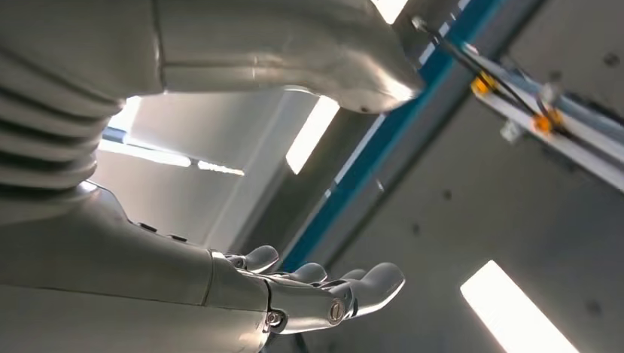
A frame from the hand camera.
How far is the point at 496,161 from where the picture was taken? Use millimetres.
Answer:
2060 millimetres
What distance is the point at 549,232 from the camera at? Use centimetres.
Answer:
179.0 centimetres
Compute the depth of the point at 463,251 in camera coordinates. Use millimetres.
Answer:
2125 millimetres
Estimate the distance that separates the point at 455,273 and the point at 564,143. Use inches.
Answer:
55.3 inches
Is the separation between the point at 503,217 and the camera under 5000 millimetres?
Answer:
yes
